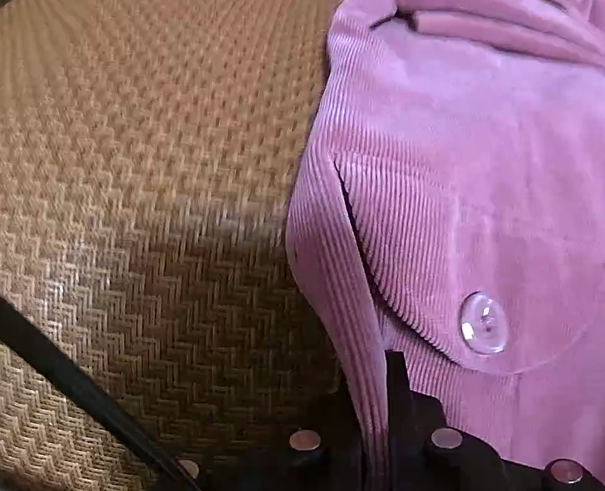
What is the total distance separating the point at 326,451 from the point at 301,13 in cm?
24.6

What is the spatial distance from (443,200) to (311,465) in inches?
4.38

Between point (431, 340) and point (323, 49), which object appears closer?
point (431, 340)

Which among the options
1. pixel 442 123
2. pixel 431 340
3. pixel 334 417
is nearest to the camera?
pixel 334 417

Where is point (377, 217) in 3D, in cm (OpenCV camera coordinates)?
(2.5, -1.0, 13.1)

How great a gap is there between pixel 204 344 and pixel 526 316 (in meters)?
0.120

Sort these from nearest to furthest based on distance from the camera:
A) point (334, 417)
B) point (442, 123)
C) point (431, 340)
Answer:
1. point (334, 417)
2. point (431, 340)
3. point (442, 123)

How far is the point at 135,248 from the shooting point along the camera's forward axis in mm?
125

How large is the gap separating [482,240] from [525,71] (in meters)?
0.166

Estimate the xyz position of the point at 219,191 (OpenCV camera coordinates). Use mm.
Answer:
(-31, -20, 142)

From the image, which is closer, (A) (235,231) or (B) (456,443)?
(B) (456,443)

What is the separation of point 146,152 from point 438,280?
122 millimetres

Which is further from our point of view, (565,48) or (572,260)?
(565,48)

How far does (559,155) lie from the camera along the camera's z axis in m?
0.176

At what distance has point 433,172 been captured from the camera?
6.00 inches

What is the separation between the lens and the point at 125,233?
0.128 metres

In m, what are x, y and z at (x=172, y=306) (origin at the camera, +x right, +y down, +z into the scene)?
(-0.041, 0.018, 0.118)

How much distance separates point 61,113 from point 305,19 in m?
0.154

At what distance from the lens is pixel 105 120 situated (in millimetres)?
154

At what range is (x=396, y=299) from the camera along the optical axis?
0.123m

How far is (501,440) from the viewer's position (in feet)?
0.389

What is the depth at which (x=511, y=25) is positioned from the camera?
0.239m

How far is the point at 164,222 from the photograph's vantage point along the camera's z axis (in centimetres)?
13.2
